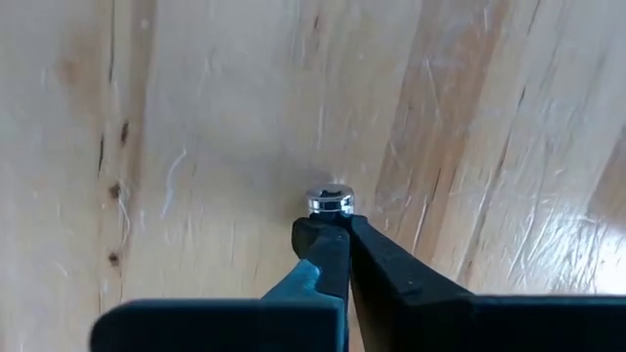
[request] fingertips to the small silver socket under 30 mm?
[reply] Yes.
